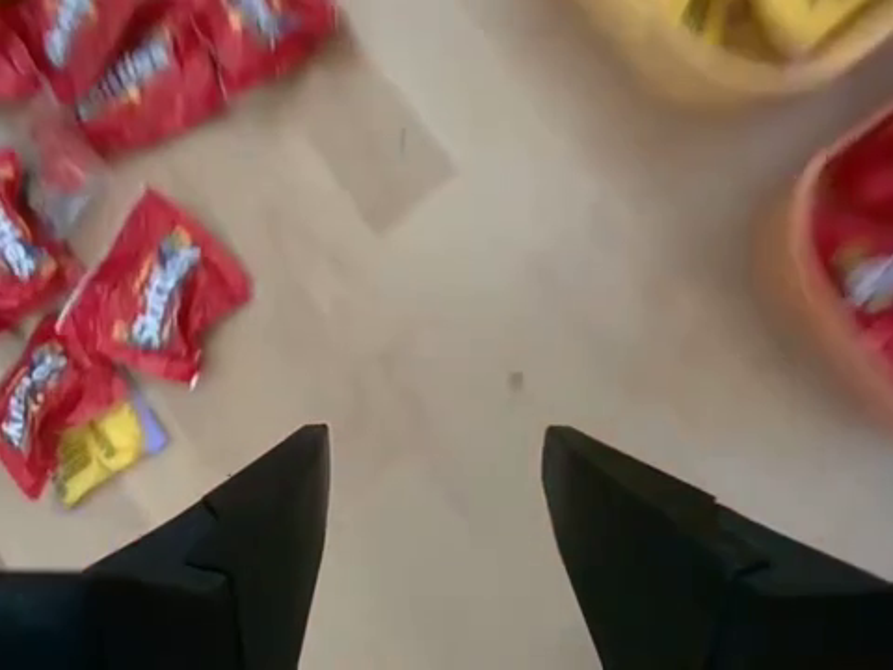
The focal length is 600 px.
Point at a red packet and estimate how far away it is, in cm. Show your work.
Pixel: (166, 285)
Endpoints: (116, 362), (207, 232)
Span in the image = sqrt((207 - 116)**2 + (362 - 232)**2) = 159 px
True span ~ 7.8 cm
Depth = focal length * true span / span in the image = 600 * 7.8 / 159 = 29.4 cm
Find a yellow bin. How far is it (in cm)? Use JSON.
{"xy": [687, 67], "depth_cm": 19.9}
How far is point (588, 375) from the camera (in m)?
0.268
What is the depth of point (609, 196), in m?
0.263
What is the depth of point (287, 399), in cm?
29.8
